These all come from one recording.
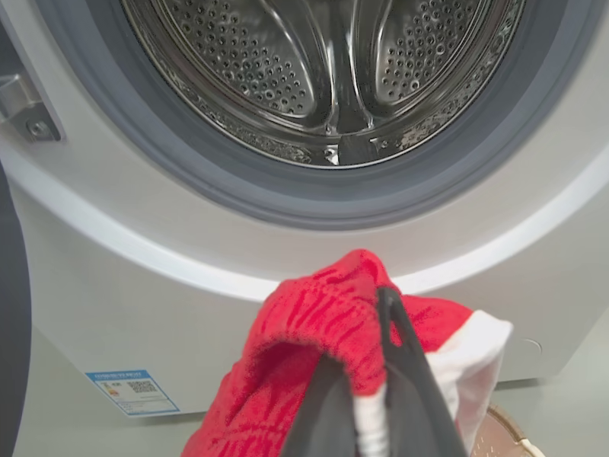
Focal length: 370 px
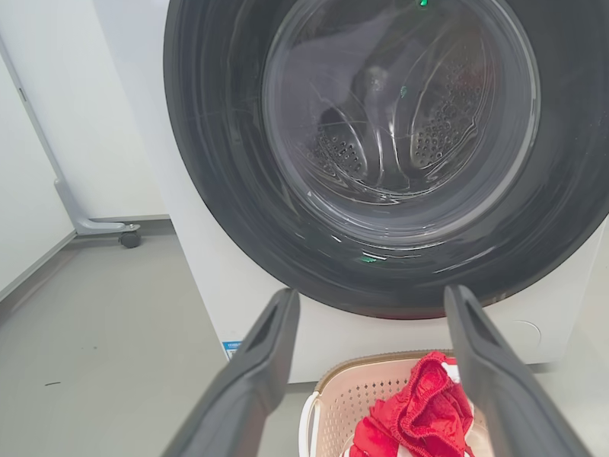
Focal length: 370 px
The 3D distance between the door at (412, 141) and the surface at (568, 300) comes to 34 cm.
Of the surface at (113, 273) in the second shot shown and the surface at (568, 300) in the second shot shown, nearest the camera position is the surface at (568, 300) in the second shot shown.
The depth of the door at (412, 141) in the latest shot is 46 cm.
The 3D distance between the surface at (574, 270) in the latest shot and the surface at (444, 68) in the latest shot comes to 33 cm.
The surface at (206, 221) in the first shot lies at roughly 32 cm from the camera.
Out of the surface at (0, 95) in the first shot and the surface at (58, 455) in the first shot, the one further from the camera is the surface at (58, 455) in the first shot.
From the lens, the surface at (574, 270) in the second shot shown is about 47 cm away.
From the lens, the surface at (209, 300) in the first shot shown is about 35 cm away.
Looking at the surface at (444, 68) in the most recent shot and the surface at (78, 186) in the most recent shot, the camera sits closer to the surface at (444, 68) in the most recent shot.
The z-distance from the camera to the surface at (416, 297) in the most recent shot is 46 cm.
